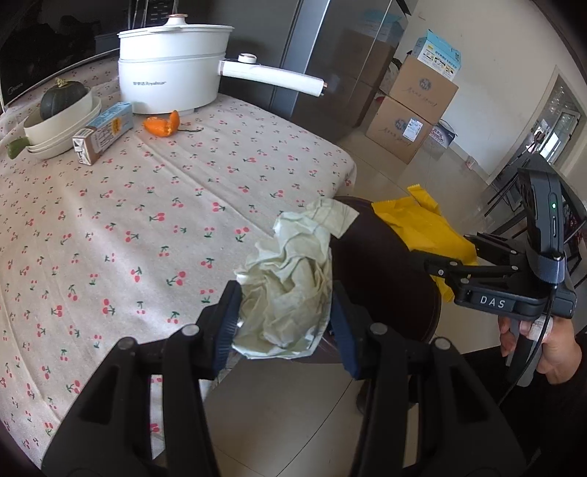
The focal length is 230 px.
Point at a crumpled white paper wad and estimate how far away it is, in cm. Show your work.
Position in the image: (289, 289)
Opposite edges: (241, 266), (331, 289)
Size in the image = √((331 − 241)² + (289 − 266)²) = 93 px
Real size ≈ 4.8 cm
Depth = focal length × real size / size in the image = 230 × 4.8 / 93 = 11.9 cm
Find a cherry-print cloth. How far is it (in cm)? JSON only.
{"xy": [146, 219], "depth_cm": 20.1}
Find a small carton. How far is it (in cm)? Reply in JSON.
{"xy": [106, 132], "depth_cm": 23.4}
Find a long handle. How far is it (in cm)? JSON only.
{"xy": [275, 76], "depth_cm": 34.9}
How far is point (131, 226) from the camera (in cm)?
19.1
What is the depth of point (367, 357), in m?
0.066
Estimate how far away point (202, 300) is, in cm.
16.8
